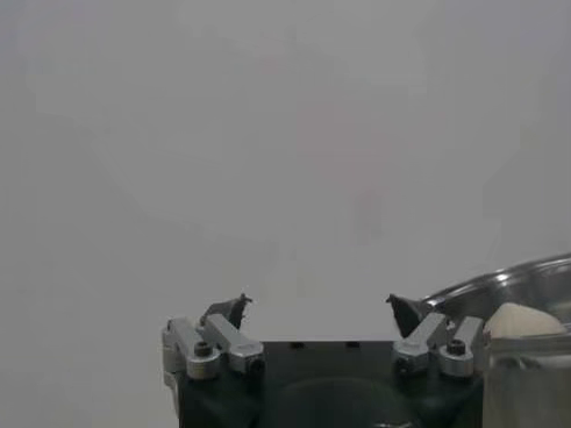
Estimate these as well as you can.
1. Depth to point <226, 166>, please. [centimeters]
62.8
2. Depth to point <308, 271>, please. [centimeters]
62.8
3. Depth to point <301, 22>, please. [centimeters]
68.3
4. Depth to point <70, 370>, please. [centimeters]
54.8
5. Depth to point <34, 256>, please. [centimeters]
56.3
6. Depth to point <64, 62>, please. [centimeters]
60.1
